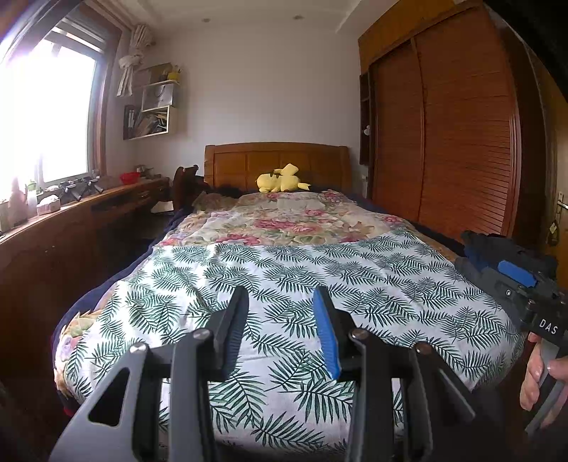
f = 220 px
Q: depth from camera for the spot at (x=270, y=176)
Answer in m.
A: 1.93 m
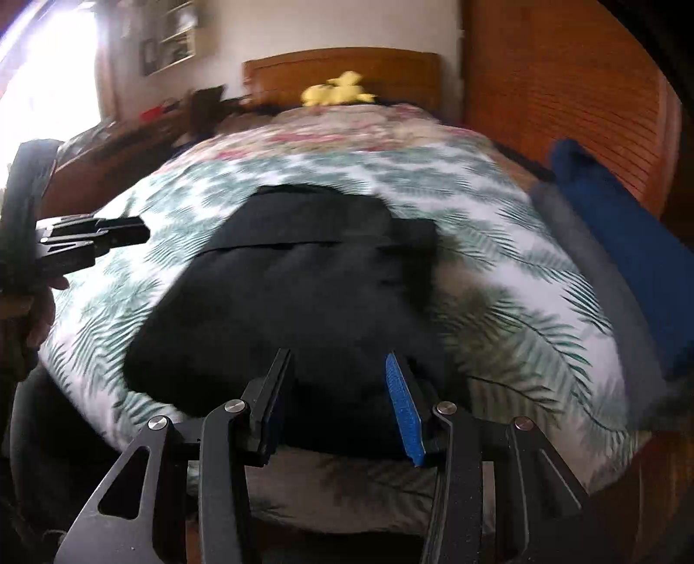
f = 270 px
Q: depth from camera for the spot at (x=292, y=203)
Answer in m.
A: 0.28 m
